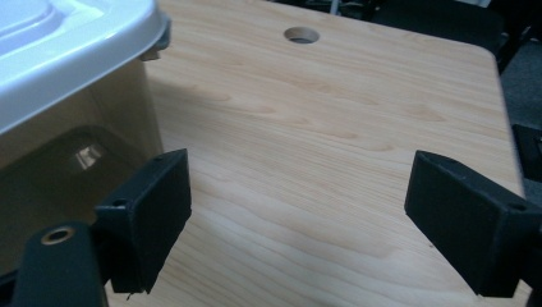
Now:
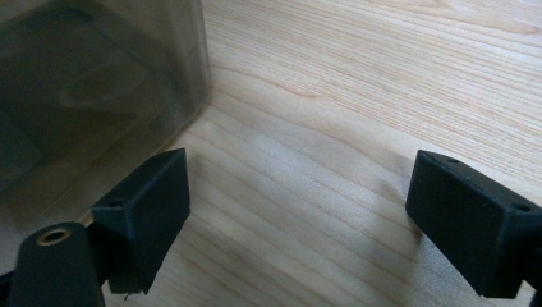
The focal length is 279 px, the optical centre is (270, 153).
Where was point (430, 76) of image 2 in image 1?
[293, 165]
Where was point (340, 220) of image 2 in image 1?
[234, 248]
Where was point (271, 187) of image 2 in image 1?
[199, 232]
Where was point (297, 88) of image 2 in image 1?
[218, 176]
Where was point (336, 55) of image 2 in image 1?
[242, 155]
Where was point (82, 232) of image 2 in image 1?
on the gripper
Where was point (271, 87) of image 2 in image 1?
[203, 176]
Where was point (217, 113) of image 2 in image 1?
hidden
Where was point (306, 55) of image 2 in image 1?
[225, 156]
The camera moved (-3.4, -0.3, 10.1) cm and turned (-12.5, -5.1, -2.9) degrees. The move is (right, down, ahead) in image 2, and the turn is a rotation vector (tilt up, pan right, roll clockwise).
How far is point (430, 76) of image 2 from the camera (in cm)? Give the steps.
In image 1: (293, 165)
Lens distortion: small
Corrected for the turn = (293, 165) rotated by (12.5, 5.1, 2.9) degrees = (320, 105)
Disparity in x = 320 − 430 = -110 px
Pixels from centre = 320 − 270 = 50 px
Depth = (focal length × move right − pixels from centre × move ahead) ÷ disparity = (279 × (-3.4) − 50 × 10.1) ÷ (-110) = (-948.6 − 505) ÷ (-110) = -1453.6 ÷ (-110) = 13.2 cm
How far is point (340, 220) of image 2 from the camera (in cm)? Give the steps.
In image 1: (234, 248)
Lens distortion: small
Corrected for the turn = (234, 248) rotated by (12.5, 5.1, 2.9) degrees = (257, 182)
Disparity in x = 257 − 340 = -83 px
Pixels from centre = 257 − 270 = -13 px
Depth = (focal length × move right − pixels from centre × move ahead) ÷ disparity = (279 × (-3.4) − (-13) × 10.1) ÷ (-83) = (-948.6 − (-131.3)) ÷ (-83) = -817.3 ÷ (-83) = 9.8 cm
